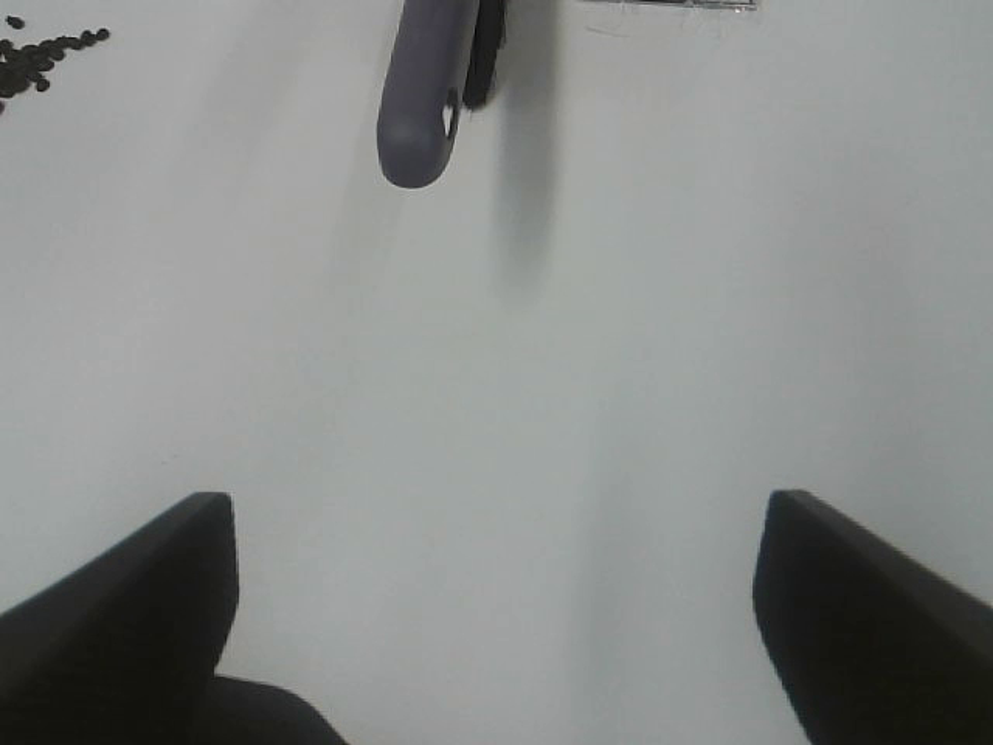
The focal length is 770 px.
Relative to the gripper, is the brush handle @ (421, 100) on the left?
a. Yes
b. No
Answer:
a
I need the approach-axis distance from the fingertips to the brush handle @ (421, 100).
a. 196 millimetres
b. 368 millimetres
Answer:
a
